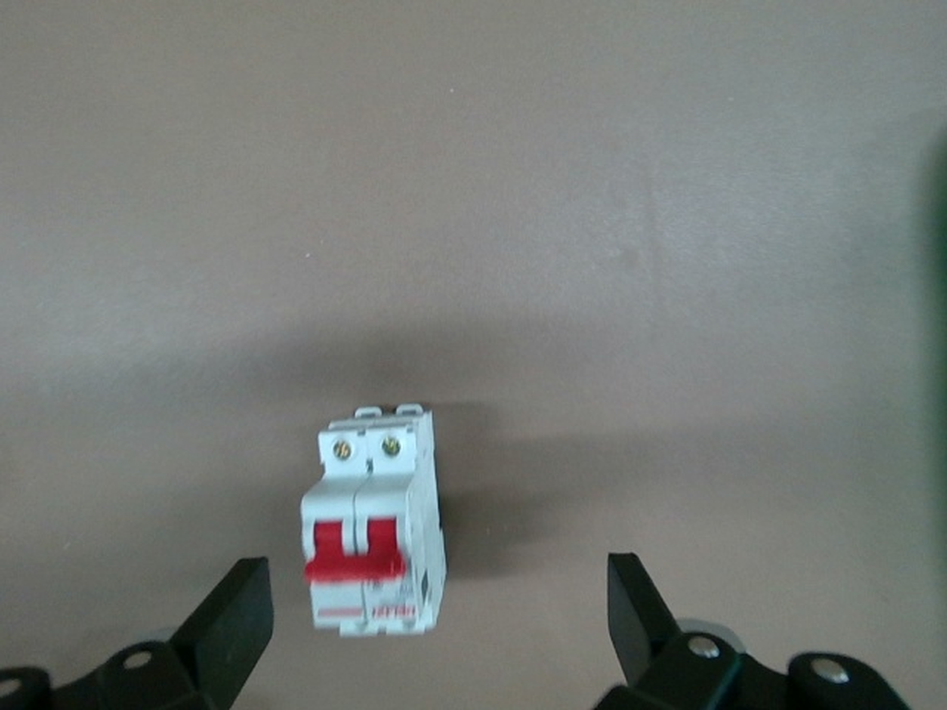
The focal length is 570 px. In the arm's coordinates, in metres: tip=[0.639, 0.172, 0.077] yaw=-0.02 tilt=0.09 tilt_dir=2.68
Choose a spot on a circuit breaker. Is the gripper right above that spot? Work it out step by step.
Circuit breaker: at (373, 539)
Where the gripper would land: (465, 480)
Error right in the image ≈ -0.024 m
Error up in the image ≈ -0.001 m
Image right, in the arm's axes = (cos(yaw), sin(yaw)) = (cos(-0.02), sin(-0.02)) = (1.000, -0.020)
Image up, in the arm's axes = (-sin(yaw), cos(yaw)) = (0.020, 1.000)
Move = error right × image right + error up × image up = -0.024 × (1.000, -0.020) + (-0.001) × (0.020, 1.000) = (-0.024, -0.001) m
New position = tip + move = (0.639, 0.172) + (-0.024, -0.001) = (0.615, 0.171) m
Length of the move = √((-0.024)² + (-0.001)²) = 0.024 m
Lined up (within 0.02 m)? 0.024 ≥ 0.02, so no
